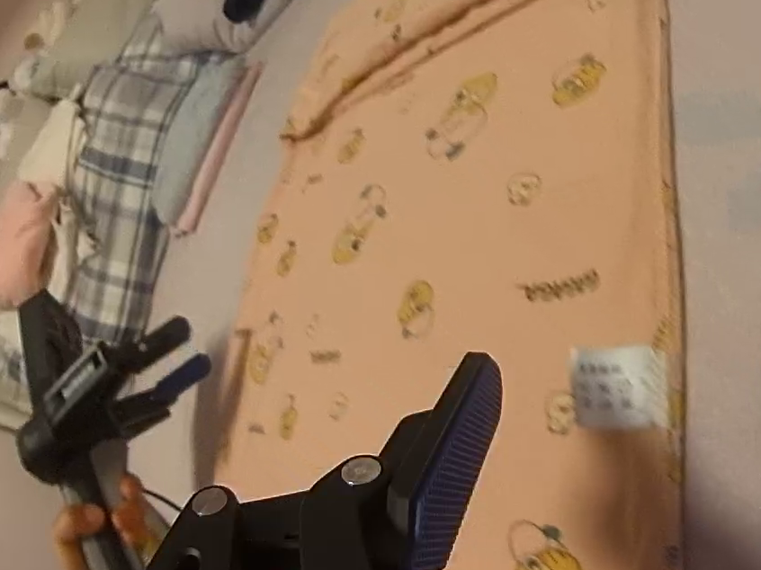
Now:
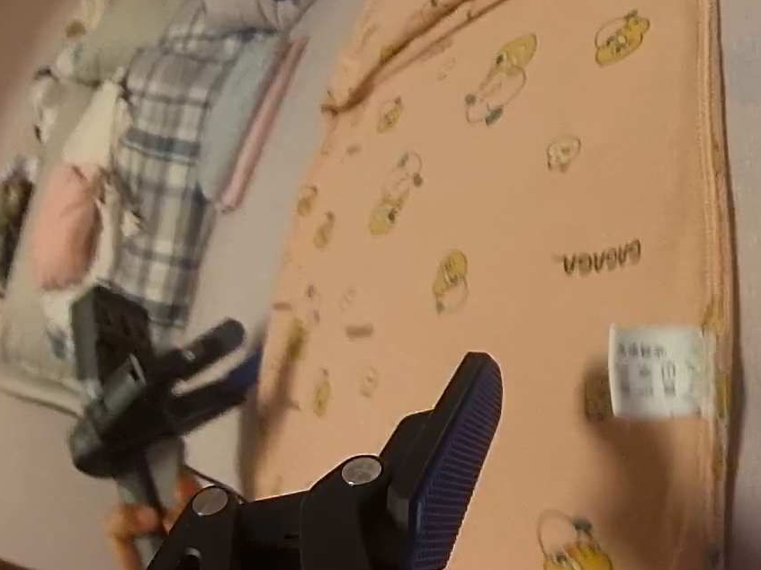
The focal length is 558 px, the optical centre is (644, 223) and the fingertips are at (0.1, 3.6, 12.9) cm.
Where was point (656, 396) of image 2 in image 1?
[614, 410]
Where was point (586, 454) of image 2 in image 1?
[551, 466]
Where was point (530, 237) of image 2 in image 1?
[493, 267]
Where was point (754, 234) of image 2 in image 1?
[700, 263]
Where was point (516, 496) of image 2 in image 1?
[497, 505]
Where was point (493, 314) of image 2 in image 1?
[460, 338]
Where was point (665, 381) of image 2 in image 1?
[622, 396]
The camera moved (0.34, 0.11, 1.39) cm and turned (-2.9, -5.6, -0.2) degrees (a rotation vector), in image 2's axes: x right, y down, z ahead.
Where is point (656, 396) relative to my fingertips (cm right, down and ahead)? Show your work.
In image 1: (614, 410)
Lens distortion: too large to triangulate
Depth by eye: about 12.0 cm
Right of the camera: about 0.3 cm
Down from the camera: about 3.9 cm
From the fingertips = (right, down, depth) - fingertips = (0.3, 3.9, 12.0) - (0.1, 3.6, 12.9) = (0.2, 0.3, -0.9) cm
Between the fingers? yes
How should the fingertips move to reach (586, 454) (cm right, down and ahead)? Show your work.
In image 1: (551, 466)
Lens distortion: too large to triangulate
Depth by eye: about 13.5 cm
Right of the camera: about -1.5 cm
Down from the camera: about 6.0 cm
From the fingertips = (right, down, depth) - fingertips = (-1.5, 6.0, 13.5) - (0.1, 3.6, 12.9) = (-1.6, 2.4, 0.6) cm
Between the fingers? no
